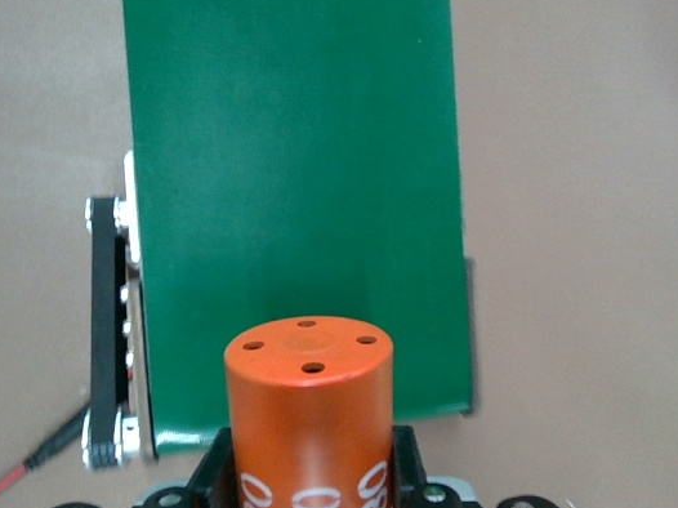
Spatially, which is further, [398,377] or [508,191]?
[508,191]

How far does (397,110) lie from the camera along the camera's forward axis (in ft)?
0.78

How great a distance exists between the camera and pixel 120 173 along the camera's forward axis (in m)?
0.28

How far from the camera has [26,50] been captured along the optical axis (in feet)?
0.89

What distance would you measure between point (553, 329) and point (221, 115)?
250 mm

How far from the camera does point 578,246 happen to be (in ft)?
1.10

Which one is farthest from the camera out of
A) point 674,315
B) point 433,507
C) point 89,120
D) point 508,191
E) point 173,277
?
point 674,315

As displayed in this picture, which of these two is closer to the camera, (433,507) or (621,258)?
(433,507)

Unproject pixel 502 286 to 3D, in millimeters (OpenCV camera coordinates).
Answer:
(106, 22, 323)

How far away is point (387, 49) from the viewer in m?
0.24

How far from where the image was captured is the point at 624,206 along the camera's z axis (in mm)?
343

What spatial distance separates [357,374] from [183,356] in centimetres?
12.4

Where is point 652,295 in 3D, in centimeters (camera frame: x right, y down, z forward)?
(22.3, 3.0, 34.7)

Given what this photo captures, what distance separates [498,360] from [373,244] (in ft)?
0.47

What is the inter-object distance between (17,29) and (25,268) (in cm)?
12.8

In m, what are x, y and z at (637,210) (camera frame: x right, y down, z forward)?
(0.210, -0.030, 0.346)

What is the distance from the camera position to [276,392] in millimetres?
115

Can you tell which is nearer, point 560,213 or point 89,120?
point 89,120

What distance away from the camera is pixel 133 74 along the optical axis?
0.21m

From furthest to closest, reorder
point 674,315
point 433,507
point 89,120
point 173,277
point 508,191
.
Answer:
point 674,315 → point 508,191 → point 89,120 → point 173,277 → point 433,507

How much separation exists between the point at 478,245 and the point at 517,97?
4.02 inches

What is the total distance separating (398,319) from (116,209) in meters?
0.14

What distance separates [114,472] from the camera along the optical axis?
0.27 meters
